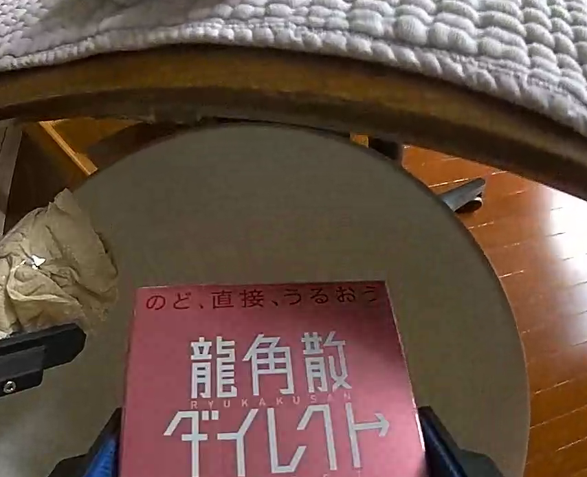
From the lens, the surface at [271, 457] is about 9 centimeters away.
distance from the surface at [271, 457] to the surface at [528, 130] is roughly 10 centimeters
From the viewpoint of this photo, the flat pink medicine box at [269, 438] is 9 centimeters away.
Of the surface at [511, 181] and the surface at [528, 130], the more remote from the camera is the surface at [511, 181].
From the viewpoint of this photo, the surface at [405, 464] is 9 centimeters away.
The surface at [559, 436] lies at roughly 78 centimeters from the camera.
As the crow flies, the surface at [511, 181] to the flat pink medicine box at [269, 438] is 123 centimeters.
From where the picture was taken, the surface at [156, 447] is about 9 centimeters away.
